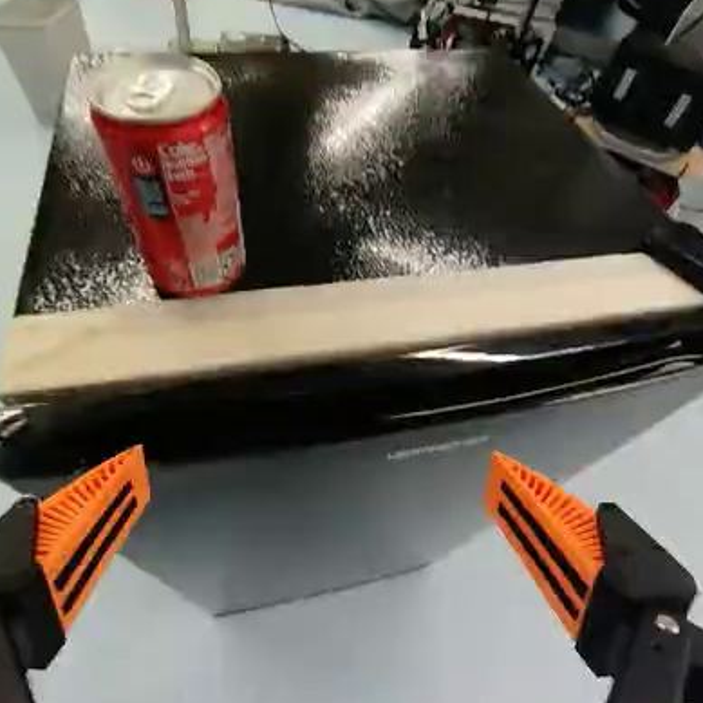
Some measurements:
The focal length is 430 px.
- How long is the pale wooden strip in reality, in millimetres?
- 430 mm.
